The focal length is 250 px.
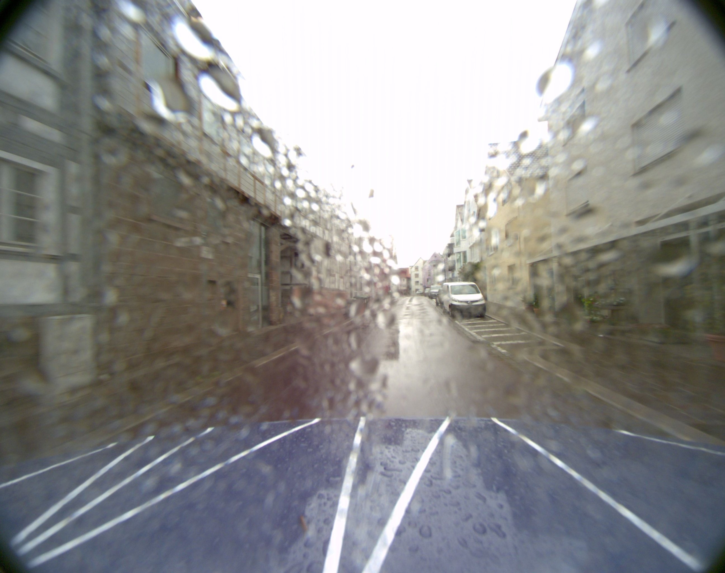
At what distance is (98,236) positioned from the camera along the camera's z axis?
440cm

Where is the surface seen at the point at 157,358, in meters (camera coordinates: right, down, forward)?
(-4.43, 1.49, 5.47)

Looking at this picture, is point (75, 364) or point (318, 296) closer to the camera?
point (75, 364)

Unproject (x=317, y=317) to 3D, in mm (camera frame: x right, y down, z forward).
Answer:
(-2654, 1631, 14577)

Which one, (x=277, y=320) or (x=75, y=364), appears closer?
(x=75, y=364)

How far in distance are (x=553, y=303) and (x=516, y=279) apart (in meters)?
4.68

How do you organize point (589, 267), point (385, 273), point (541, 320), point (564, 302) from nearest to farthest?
point (589, 267) < point (564, 302) < point (541, 320) < point (385, 273)

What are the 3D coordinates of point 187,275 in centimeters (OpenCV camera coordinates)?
(-440, -35, 635)

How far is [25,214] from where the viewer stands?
401 centimetres

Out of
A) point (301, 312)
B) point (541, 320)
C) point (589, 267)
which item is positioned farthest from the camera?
point (301, 312)

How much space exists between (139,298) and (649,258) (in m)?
12.1

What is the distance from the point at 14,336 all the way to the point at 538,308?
16.0 meters

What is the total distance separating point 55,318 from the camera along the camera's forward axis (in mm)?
3777

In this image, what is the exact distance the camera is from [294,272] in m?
14.7

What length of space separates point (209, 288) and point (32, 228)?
11.4 feet

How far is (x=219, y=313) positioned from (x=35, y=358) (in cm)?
405

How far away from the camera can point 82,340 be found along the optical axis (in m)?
3.77

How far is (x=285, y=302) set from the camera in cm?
1488

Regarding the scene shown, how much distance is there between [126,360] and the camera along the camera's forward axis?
4.86 m

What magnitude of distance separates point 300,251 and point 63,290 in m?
9.98

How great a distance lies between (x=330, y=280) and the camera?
58.0ft

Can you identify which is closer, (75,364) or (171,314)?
(75,364)

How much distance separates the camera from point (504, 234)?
1746 cm
